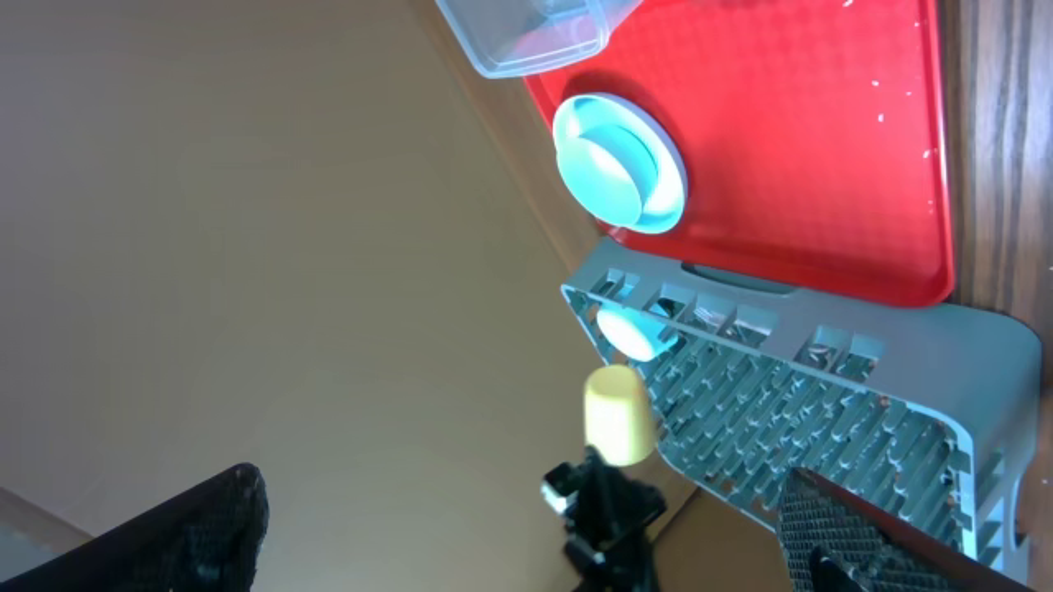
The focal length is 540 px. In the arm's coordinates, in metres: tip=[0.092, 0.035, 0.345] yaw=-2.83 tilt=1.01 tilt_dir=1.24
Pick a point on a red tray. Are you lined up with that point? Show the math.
Red tray: at (787, 84)
Spot straight below the gripper: above the image
Error right in the image ≈ -0.061 m
Error up in the image ≈ -0.208 m
Image right, in the arm's axes = (cos(yaw), sin(yaw)) = (cos(-2.83), sin(-2.83)) = (-0.952, -0.307)
Image up, in the arm's axes = (-sin(yaw), cos(yaw)) = (0.307, -0.952)
Move = error right · image right + error up · image up = -0.061 · (-0.952, -0.307) + (-0.208) · (0.307, -0.952) = (-0.006, 0.217) m
Goal = tip + move = (0.092, 0.035) + (-0.006, 0.217) = (0.086, 0.252) m
Length of the move = √((-0.006)² + 0.217²) = 0.217 m
Lined up (within 0.02 m)? 0.217 ≥ 0.02, so no
